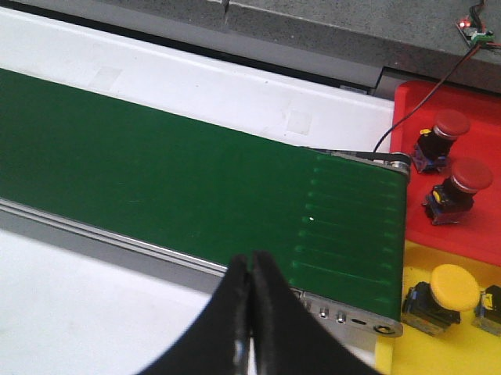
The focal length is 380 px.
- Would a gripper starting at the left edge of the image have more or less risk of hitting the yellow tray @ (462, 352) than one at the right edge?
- Less.
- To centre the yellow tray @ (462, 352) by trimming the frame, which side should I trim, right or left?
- Left.
